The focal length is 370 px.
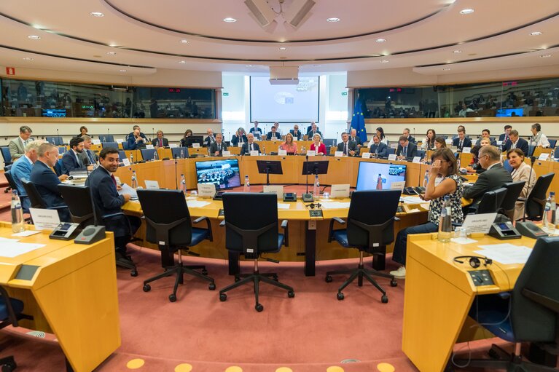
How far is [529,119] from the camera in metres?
11.4

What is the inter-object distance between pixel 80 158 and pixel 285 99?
33.1 ft

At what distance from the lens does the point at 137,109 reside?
1338cm

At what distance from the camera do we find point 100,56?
9625mm

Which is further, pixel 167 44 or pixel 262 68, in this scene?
pixel 262 68

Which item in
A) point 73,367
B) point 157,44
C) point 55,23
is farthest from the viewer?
point 157,44

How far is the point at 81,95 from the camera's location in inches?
493

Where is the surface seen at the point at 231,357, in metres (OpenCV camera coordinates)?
(-0.34, 1.22, 2.60)

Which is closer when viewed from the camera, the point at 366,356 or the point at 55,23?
the point at 366,356

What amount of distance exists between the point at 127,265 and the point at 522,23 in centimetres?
764

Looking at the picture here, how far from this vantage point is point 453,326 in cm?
197

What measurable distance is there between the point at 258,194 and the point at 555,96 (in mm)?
12044

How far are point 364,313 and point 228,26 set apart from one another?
6.03 m

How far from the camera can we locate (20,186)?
17.7 feet

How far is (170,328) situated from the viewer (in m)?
3.01

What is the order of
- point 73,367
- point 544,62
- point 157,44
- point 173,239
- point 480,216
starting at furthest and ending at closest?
point 544,62 → point 157,44 → point 173,239 → point 480,216 → point 73,367

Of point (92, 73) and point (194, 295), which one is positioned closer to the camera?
point (194, 295)

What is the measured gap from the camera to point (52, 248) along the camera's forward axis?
2.37m

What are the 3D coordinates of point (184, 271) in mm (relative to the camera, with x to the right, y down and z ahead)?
(-999, 900, 3834)

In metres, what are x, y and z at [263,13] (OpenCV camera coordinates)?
(-0.24, -2.61, 5.54)

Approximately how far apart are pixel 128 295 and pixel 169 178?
4.42m

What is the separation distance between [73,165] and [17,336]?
4.51m

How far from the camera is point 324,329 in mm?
2988
